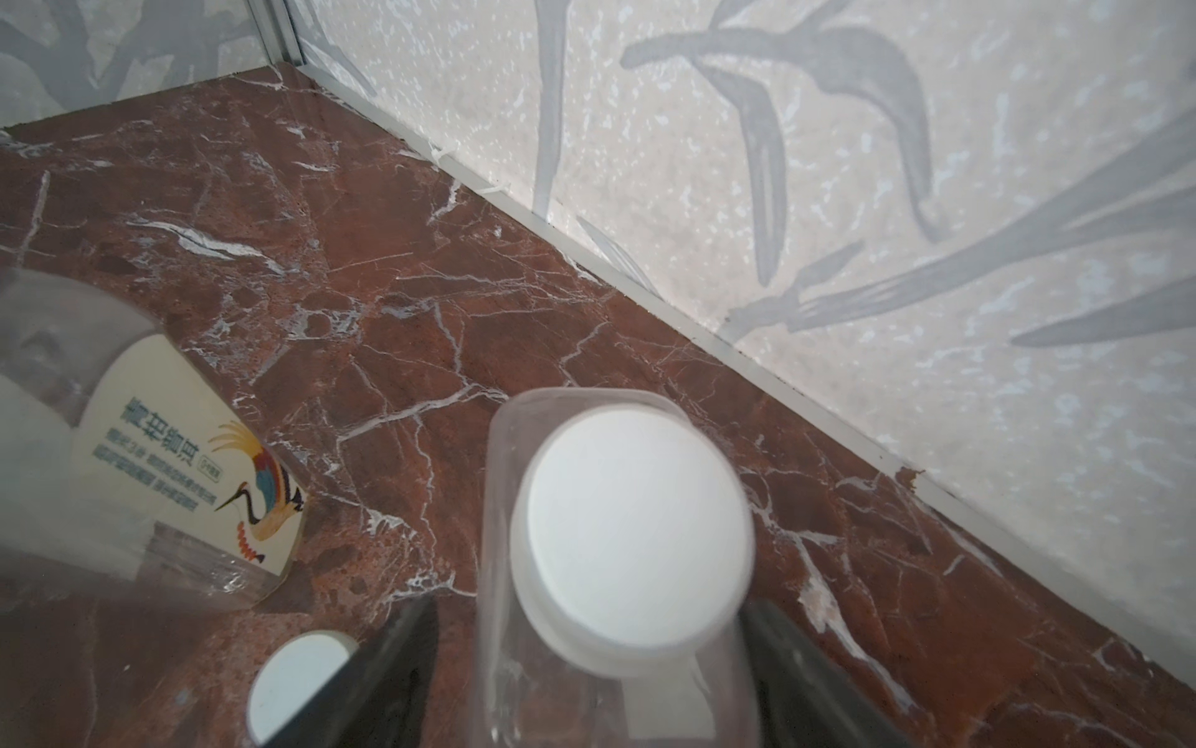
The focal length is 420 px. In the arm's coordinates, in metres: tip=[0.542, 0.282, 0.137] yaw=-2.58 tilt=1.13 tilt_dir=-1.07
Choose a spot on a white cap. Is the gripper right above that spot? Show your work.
White cap: at (630, 525)
Where the gripper would land: (587, 617)
Offset right in the image ~ 0.002 m
Offset up in the image ~ 0.006 m
Image right, in the arm's axes = (cos(yaw), sin(yaw)) = (cos(-2.58), sin(-2.58)) = (-0.846, -0.533)
Image up, in the arm's axes = (-sin(yaw), cos(yaw)) = (0.533, -0.846)
Move = offset right * image right + offset up * image up = 0.002 * (-0.846, -0.533) + 0.006 * (0.533, -0.846) = (0.002, -0.006) m
Target = tip + move = (0.542, 0.282) + (0.002, -0.006) = (0.544, 0.276) m
Length of the move = sqrt(0.002**2 + (-0.006)**2) = 0.006 m
Lined up (within 0.02 m)? 0.006 < 0.02, so yes
